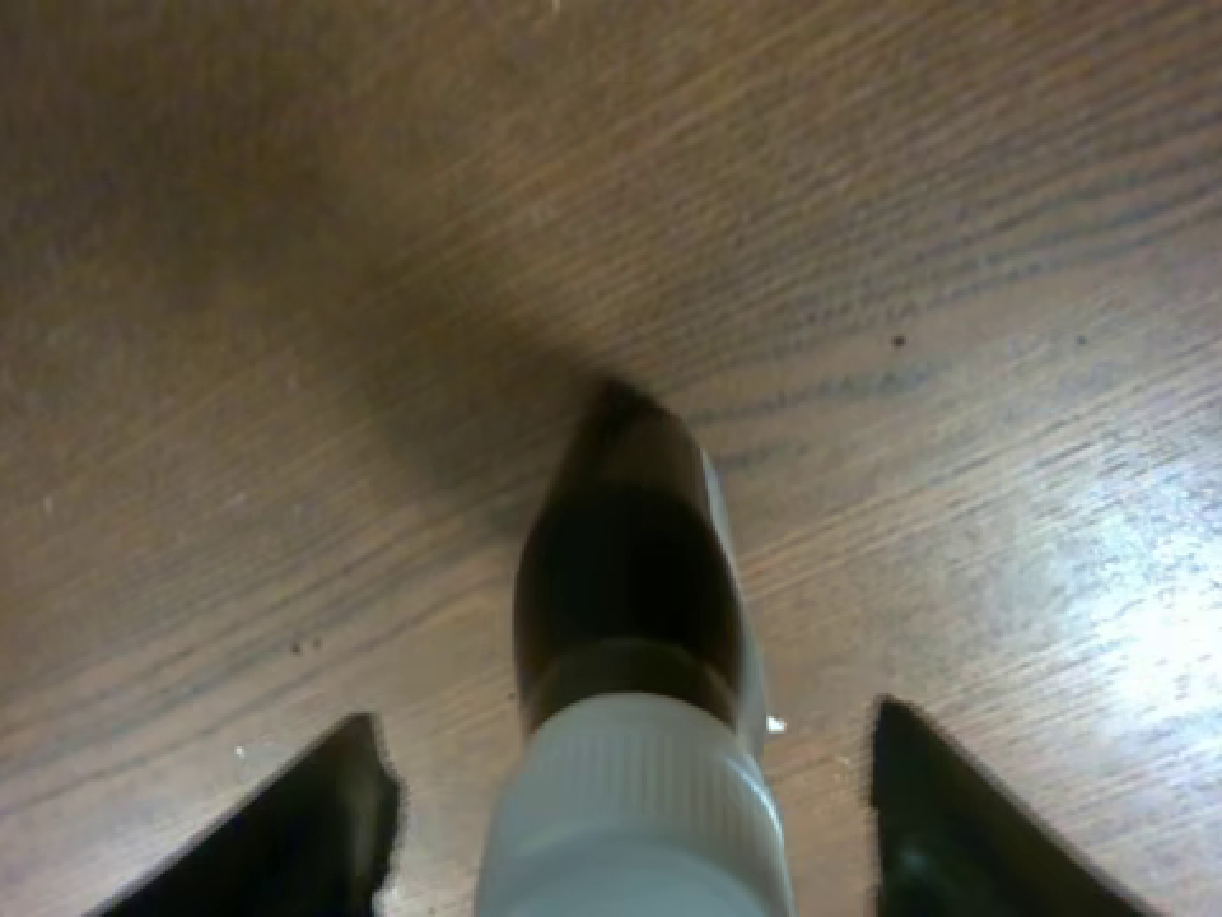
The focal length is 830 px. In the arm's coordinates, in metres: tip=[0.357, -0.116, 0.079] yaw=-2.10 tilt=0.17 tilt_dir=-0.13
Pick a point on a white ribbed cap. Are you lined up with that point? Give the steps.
White ribbed cap: at (637, 824)
Spot straight below the gripper: (622, 509)
Gap right in the picture ≈ 0.006 m
Gap up in the picture ≈ 0.011 m, after correcting for the viewing angle (in raw pixels, the point is below the landing spot)
Picture right, in the arm's axes = (cos(yaw), sin(yaw)) = (cos(-2.10), sin(-2.10)) = (-0.505, -0.863)
Picture up, in the arm's axes = (-sin(yaw), cos(yaw)) = (0.863, -0.505)
Move = gap right × picture right + gap up × picture up = 0.006 × (-0.505, -0.863) + 0.011 × (0.863, -0.505) = (0.006, -0.011) m
Goal = tip + move = (0.357, -0.116) + (0.006, -0.011) = (0.363, -0.127) m
Distance to move = √(0.006² + (-0.011)²) = 0.013 m
Lined up (within 0.02 m)? 0.013 < 0.02, so yes
